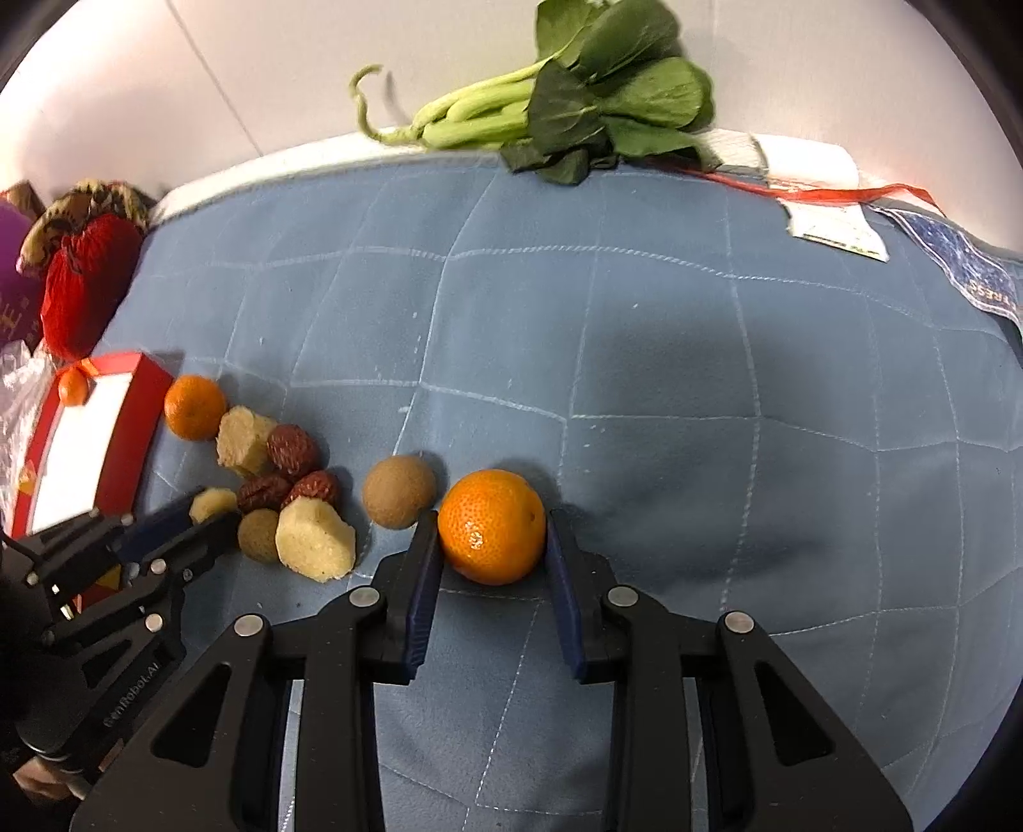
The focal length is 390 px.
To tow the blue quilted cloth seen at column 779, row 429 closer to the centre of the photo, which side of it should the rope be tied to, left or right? left
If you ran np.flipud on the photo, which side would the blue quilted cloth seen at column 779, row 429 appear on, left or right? right
